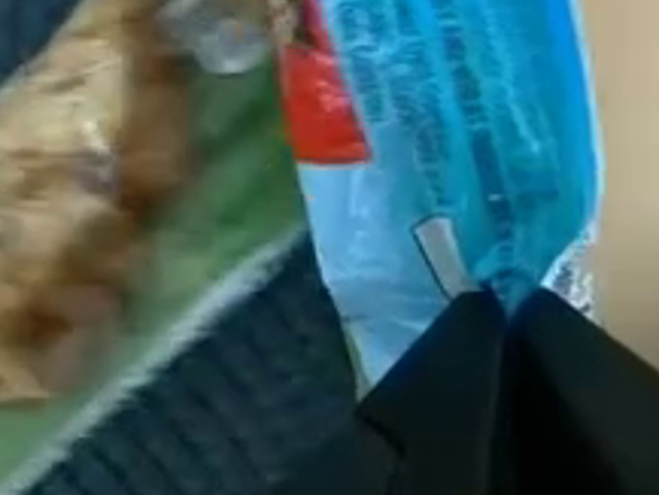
Prompt: Taking 9 inches as the threshold, is the surface at (490, 317) beyond it from the camera? Yes or no?
Response: No

Prompt: Taking 6 inches as the threshold, is the surface at (344, 92) beyond it from the camera? Yes or no?
Response: No

Prompt: Taking 10 inches as the threshold, is the surface at (226, 335) beyond it from the camera? Yes or no?
Response: No

Prompt: Taking 2 inches as the threshold, is the surface at (554, 153) beyond it from the camera? Yes or no?
Response: Yes

Prompt: Taking 2.1 inches as the threshold, is the surface at (511, 220) beyond it from the camera? Yes or no?
Response: Yes

Prompt: Taking 7 inches as the threshold, is the surface at (447, 92) beyond it from the camera? Yes or no?
Response: No

